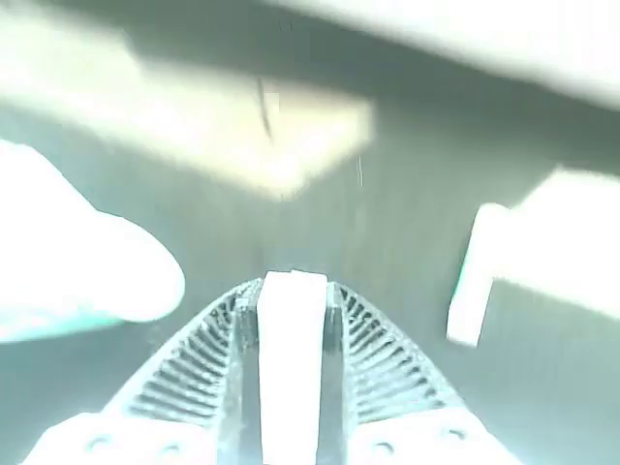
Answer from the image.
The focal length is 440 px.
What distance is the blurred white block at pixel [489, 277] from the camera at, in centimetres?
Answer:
30.6 centimetres.
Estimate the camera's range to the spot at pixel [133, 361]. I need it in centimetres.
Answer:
27.5 centimetres.
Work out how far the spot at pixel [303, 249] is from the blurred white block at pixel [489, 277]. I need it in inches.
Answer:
5.2 inches.
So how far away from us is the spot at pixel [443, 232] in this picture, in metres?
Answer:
0.314 metres.
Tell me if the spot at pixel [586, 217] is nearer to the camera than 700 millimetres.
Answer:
Yep.
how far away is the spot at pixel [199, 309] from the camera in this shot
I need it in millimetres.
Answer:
287 millimetres.
